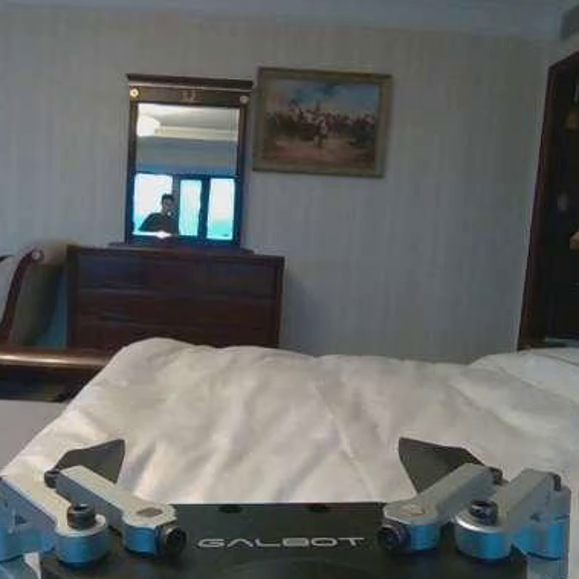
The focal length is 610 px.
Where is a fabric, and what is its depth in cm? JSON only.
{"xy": [219, 423], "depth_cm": 100.4}
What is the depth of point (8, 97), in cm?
356.3
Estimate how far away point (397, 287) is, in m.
3.749
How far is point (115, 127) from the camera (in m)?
3.598
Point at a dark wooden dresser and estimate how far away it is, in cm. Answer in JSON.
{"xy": [130, 294], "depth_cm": 321.5}
